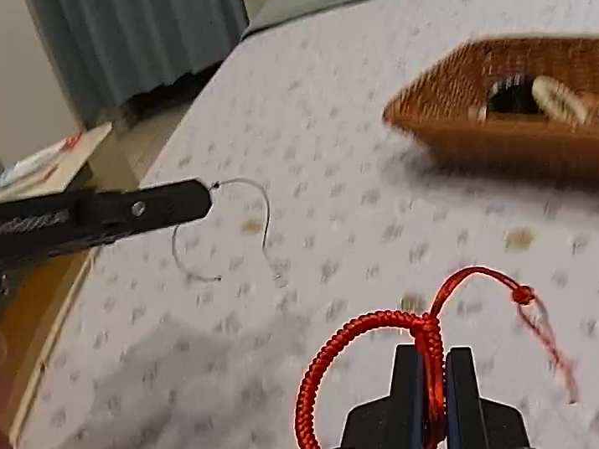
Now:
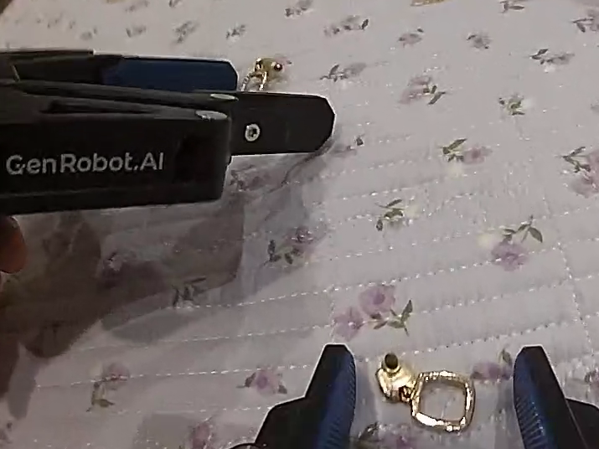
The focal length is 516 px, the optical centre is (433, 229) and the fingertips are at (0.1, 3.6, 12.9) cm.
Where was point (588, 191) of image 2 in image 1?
out of view
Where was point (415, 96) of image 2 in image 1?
[522, 327]
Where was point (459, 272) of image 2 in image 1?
[571, 440]
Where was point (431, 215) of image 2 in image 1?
[548, 405]
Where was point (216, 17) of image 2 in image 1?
[352, 260]
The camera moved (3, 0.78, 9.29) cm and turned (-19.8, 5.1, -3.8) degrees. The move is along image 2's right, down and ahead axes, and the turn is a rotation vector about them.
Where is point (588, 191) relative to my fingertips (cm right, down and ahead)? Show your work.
Match in image 1: out of view, so can't triangulate
Estimated depth ≈ 15.0 cm
Right of the camera ≈ 4.7 cm
Down from the camera ≈ -1.1 cm
Offset = (right, down, depth) - fingertips = (4.7, -1.1, 15.0) - (0.1, 3.6, 12.9) = (4.6, -4.7, 2.1) cm
Would closing now pinch that exact spot? no
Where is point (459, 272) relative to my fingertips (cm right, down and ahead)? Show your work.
Match in image 1: (571, 440)
Lens distortion: too large to triangulate
Estimated depth ≈ 13.9 cm
Right of the camera = (x - centre x) × depth / focal length = (459 - 433) × 13.9 / 516 = 0.7 cm
Down from the camera = (y - centre y) × depth / focal length = (272 - 229) × 13.9 / 516 = 1.2 cm
Offset = (right, down, depth) - fingertips = (0.7, 1.2, 13.9) - (0.1, 3.6, 12.9) = (0.6, -2.4, 1.0) cm
Would closing now pinch that exact spot? no
